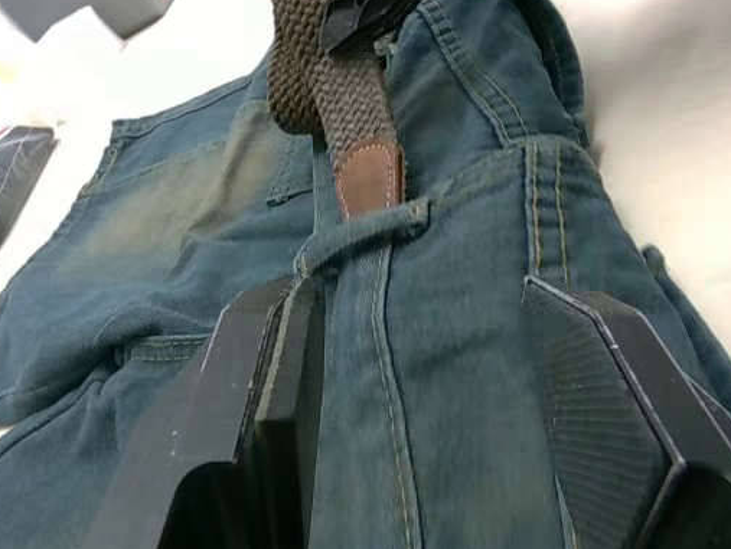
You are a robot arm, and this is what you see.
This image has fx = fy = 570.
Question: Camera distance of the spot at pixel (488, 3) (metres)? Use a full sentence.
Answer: From the viewpoint of this photo, the spot at pixel (488, 3) is 0.263 m away.

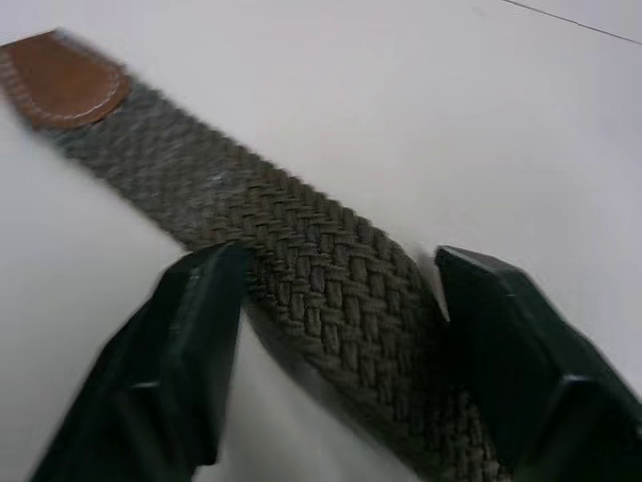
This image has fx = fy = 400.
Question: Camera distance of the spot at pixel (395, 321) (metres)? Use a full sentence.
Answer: From the viewpoint of this photo, the spot at pixel (395, 321) is 0.080 m away.

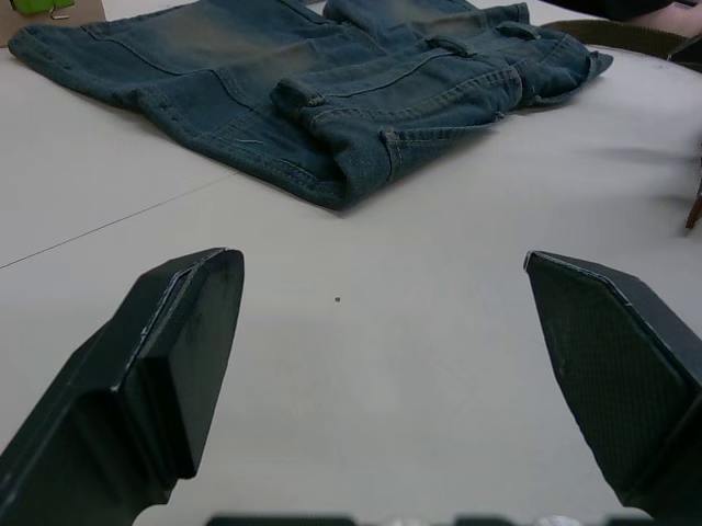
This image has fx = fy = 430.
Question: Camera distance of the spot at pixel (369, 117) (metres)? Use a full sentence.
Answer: From the viewpoint of this photo, the spot at pixel (369, 117) is 0.307 m away.

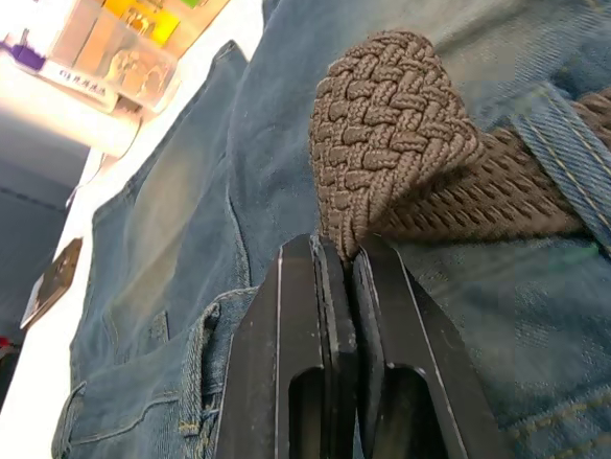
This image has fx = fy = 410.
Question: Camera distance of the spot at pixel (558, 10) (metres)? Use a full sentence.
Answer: From the viewpoint of this photo, the spot at pixel (558, 10) is 0.126 m away.

